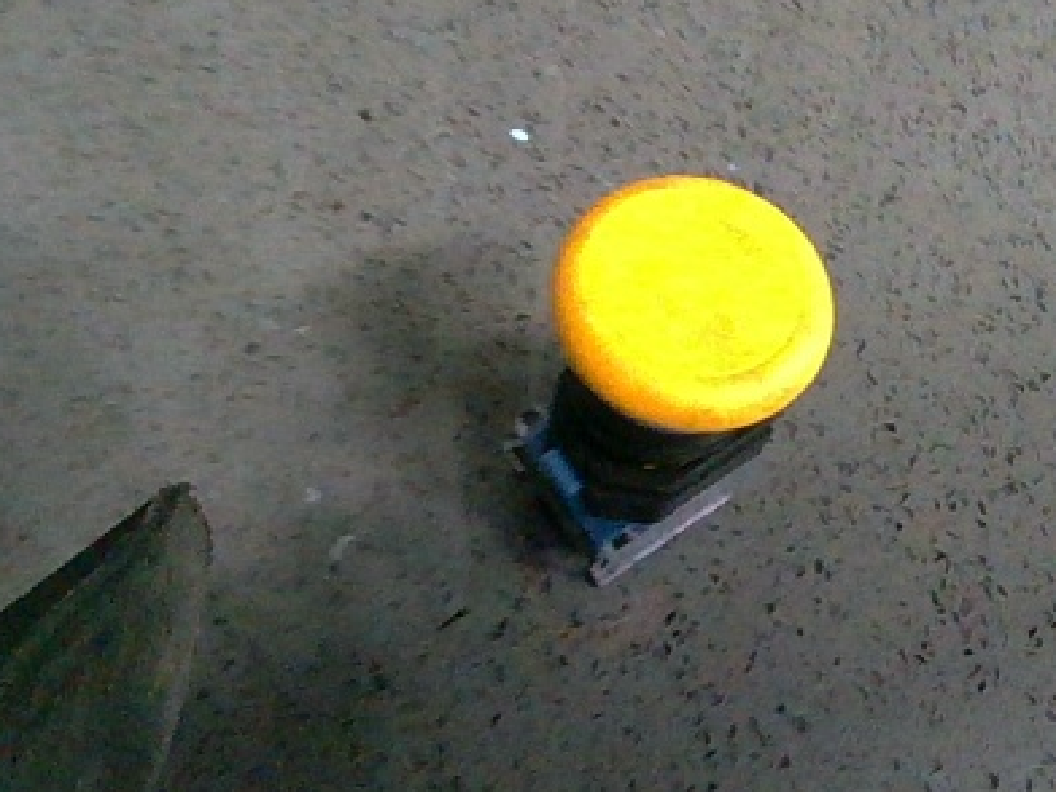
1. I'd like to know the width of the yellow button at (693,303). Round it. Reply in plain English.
I'd say 0.04m.
